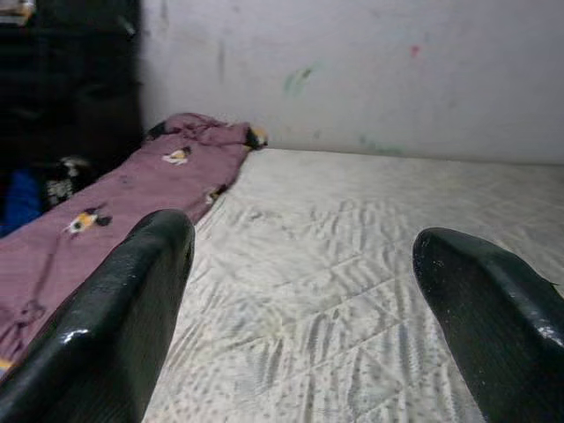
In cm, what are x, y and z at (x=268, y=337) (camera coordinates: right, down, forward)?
(-2.5, 21.0, 59.4)

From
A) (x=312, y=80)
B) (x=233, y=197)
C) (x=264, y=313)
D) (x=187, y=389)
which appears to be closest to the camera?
(x=187, y=389)

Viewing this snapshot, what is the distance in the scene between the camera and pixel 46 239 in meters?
0.836

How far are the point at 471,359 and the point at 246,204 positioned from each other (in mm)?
963

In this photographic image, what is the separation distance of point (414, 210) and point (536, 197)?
0.395 metres

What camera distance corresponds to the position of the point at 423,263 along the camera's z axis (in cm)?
10.0

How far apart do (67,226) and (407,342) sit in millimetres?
821

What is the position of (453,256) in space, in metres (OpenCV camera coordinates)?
(0.040, 0.011, 0.084)

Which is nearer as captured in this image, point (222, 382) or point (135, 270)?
point (135, 270)

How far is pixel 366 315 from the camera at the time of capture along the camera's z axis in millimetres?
634

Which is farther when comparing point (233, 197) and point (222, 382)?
point (233, 197)

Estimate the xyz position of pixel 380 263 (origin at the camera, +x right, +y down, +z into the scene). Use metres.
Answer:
(0.210, 0.112, 0.772)

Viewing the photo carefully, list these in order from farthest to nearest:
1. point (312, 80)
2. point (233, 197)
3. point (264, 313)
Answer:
point (312, 80) → point (233, 197) → point (264, 313)

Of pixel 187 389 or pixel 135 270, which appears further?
pixel 187 389

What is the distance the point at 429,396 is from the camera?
1.624ft

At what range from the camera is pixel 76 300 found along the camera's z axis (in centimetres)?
6.1

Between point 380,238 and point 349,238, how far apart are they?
0.074 metres

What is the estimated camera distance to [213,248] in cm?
82.6

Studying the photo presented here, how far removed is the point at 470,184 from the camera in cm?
113.9

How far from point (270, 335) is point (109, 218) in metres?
0.557

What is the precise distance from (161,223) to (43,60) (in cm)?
131.9

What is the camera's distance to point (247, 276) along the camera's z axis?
0.738 metres

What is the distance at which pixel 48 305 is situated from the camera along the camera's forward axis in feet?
2.051
